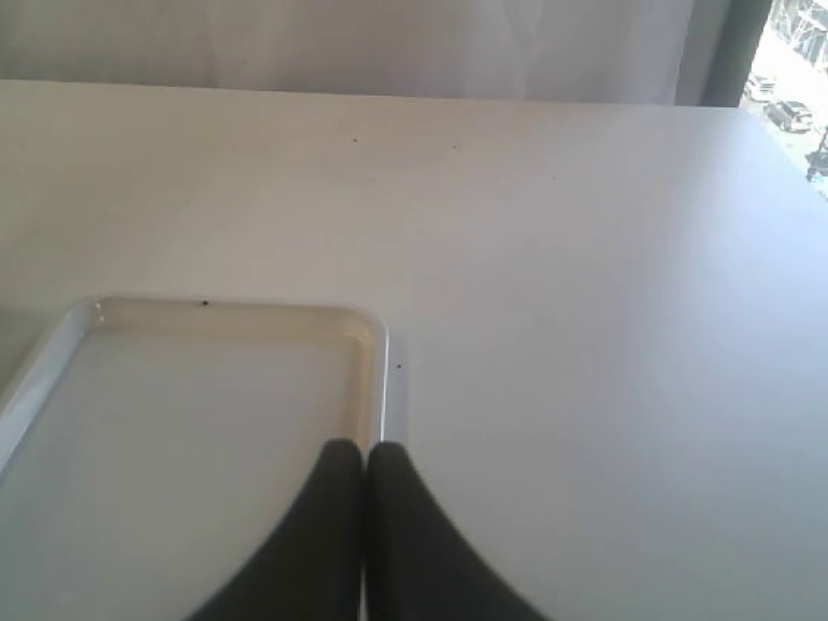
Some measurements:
**Question:** By how much, and which way, is the tray at (63,368) off to the side of the gripper? No need to be exact.
**Answer:** left by 15 cm

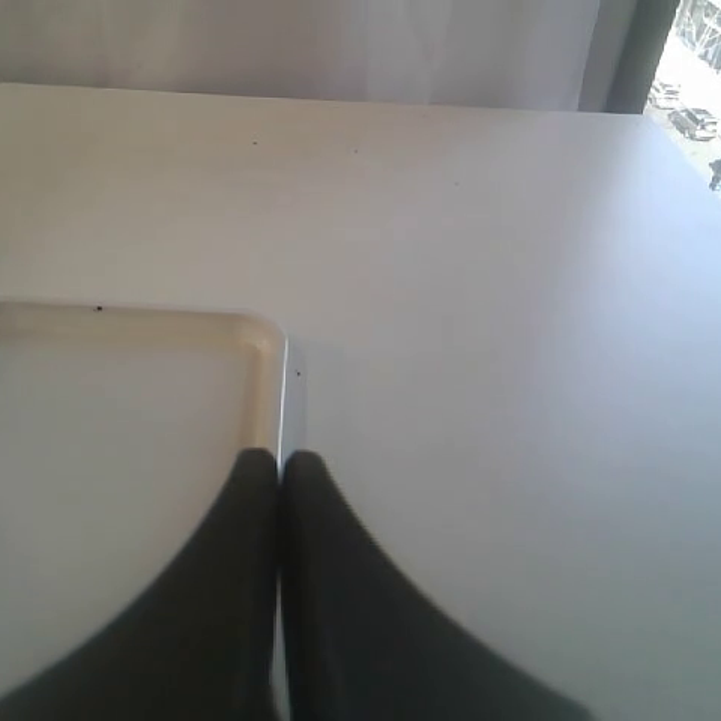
**Question:** By how much, and which way, is the white rectangular tray at (108,314) off to the side of the gripper? No need to be exact.
**Answer:** left by 9 cm

